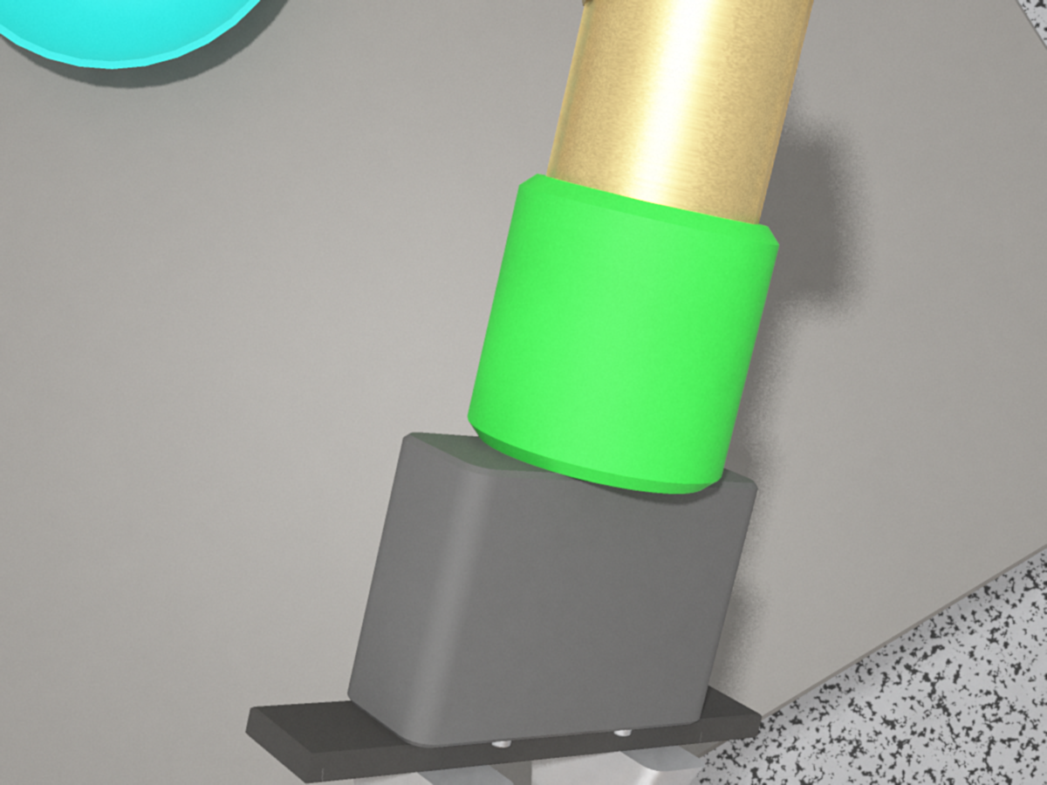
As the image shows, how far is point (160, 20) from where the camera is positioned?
69.2cm

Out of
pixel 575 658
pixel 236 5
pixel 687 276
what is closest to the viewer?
pixel 687 276

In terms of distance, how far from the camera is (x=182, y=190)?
696 mm

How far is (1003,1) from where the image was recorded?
2.305 ft

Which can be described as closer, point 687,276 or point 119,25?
point 687,276

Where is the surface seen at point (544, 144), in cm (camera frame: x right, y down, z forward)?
(0.9, -10.7, 69.8)

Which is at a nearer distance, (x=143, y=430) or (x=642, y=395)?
(x=642, y=395)

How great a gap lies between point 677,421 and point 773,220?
0.40 metres

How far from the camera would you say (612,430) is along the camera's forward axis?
1.009 ft

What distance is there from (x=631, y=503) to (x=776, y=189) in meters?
0.40

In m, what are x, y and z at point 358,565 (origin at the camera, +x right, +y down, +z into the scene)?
(-0.070, 0.073, 0.684)

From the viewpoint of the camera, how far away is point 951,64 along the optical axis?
2.298ft

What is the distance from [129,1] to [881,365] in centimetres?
35.9

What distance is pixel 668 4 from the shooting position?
302 millimetres

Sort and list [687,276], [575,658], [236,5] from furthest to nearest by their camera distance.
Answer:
[236,5] → [575,658] → [687,276]

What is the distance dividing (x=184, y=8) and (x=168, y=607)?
0.837ft

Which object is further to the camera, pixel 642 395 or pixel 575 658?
pixel 575 658

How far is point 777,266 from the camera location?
2.276 feet

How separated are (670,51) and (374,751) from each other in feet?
0.47

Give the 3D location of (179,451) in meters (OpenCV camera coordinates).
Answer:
(-0.146, 0.025, 0.687)

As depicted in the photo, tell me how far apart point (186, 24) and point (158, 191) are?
2.81 inches

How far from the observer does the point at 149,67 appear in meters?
0.70

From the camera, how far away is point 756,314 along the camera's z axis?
1.048 ft
